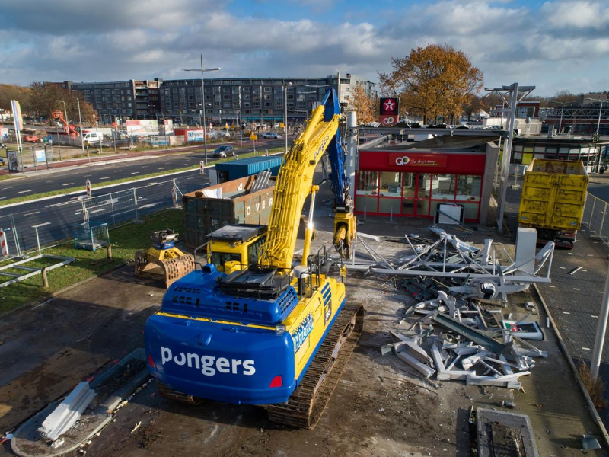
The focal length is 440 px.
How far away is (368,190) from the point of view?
25.1 meters

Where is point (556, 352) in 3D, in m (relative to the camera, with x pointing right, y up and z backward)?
(6.25, -3.07, -10.98)

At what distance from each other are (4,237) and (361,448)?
15077 millimetres

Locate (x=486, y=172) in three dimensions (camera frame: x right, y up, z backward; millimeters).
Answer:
(9295, 2865, -22641)

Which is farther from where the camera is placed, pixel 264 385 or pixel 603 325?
pixel 603 325

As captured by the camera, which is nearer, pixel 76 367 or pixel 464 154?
pixel 76 367

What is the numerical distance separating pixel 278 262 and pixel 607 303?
671 centimetres

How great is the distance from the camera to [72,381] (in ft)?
32.0

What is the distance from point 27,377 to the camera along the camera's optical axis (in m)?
9.87

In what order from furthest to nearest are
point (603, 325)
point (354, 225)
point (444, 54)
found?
point (444, 54) → point (354, 225) → point (603, 325)

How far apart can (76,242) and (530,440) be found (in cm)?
1787

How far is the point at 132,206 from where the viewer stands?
27.0m

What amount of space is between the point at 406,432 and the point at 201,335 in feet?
13.8

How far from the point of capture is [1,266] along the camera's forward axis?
15.9 metres

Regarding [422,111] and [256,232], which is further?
[422,111]

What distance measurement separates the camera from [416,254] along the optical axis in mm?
16188

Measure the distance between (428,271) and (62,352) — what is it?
35.6 ft

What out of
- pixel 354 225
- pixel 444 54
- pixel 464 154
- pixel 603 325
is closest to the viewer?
pixel 603 325

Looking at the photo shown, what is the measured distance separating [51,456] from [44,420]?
0.94 meters

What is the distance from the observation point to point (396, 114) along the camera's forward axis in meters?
28.5

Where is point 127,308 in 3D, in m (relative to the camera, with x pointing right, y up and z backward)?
(-5.34, -2.42, -13.34)

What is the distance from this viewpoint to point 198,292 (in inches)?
316

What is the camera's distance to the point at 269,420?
840cm
